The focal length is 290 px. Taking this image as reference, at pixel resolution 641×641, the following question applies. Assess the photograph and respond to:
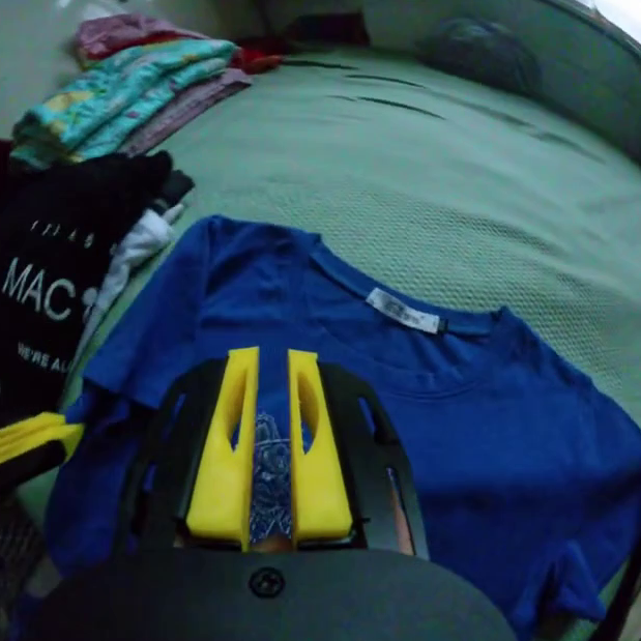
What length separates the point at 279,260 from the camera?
27.7 centimetres

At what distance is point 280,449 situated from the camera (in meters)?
0.189

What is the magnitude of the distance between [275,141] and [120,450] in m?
0.484

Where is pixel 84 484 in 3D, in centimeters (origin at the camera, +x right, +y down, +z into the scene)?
(-21.4, 14.4, 17.8)

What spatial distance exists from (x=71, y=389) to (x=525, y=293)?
48.1cm

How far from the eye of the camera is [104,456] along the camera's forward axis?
18.8 cm

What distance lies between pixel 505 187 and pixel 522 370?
0.282 m

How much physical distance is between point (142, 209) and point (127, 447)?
10.13 inches

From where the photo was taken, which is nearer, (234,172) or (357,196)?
(357,196)

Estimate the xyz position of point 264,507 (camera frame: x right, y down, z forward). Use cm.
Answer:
(-3.6, 13.0, 17.1)

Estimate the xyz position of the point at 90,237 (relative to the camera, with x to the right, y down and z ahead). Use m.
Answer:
(-0.216, -0.089, 0.219)

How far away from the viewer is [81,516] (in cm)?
16.4

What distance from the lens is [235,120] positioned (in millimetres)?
518

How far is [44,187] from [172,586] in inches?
17.09

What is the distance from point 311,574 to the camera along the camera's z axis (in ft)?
0.131

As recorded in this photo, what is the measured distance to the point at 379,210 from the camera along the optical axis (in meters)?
0.319

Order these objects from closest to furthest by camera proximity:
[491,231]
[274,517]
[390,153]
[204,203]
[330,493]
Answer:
[330,493] < [274,517] < [491,231] < [204,203] < [390,153]

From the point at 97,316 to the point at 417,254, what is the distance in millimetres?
338

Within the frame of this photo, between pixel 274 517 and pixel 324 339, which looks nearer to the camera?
pixel 274 517

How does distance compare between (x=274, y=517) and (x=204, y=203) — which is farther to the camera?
(x=204, y=203)

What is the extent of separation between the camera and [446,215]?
12.30 inches

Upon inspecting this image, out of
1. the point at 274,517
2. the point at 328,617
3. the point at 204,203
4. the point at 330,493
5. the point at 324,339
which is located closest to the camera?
the point at 328,617

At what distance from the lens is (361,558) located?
0.143ft
